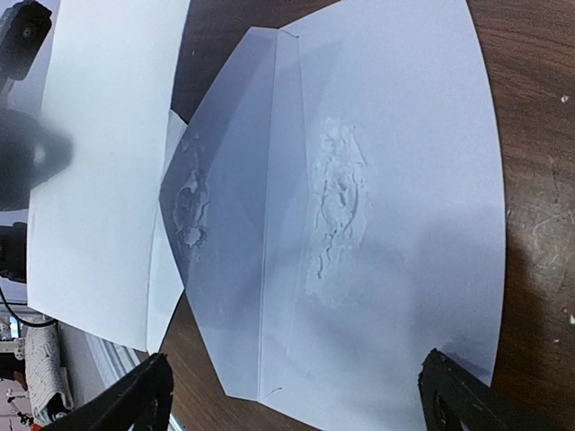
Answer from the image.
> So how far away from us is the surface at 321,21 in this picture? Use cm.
Its depth is about 15.0 centimetres.
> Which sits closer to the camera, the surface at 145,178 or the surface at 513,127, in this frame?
That would be the surface at 513,127.
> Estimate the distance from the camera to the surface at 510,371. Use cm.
Roughly 7.4 centimetres.
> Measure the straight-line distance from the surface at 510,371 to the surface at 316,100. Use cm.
I get 14.3 centimetres.
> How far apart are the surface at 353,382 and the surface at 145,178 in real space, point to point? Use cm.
It's about 12.6 centimetres.
